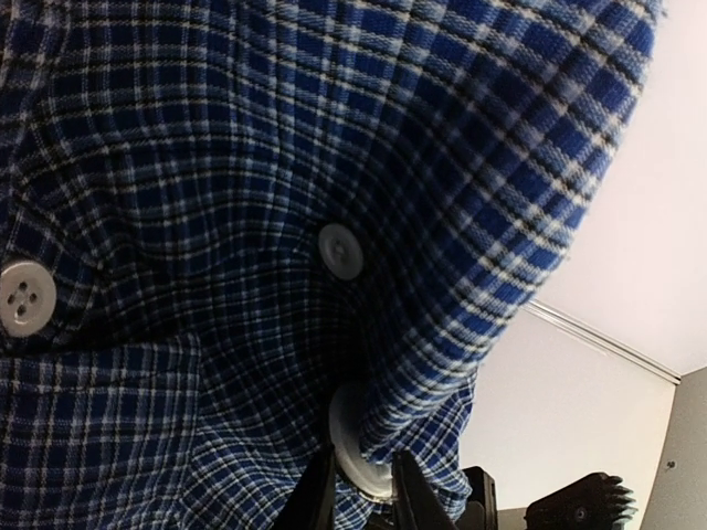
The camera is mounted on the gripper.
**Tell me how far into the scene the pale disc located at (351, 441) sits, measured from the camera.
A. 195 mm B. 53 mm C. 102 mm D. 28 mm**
C

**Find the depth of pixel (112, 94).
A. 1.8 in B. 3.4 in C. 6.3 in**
A

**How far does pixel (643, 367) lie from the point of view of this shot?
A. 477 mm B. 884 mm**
B

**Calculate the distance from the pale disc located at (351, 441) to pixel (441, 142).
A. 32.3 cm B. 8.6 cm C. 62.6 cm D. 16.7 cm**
B

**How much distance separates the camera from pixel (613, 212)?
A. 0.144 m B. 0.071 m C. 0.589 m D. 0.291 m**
C

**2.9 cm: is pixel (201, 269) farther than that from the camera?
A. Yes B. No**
A

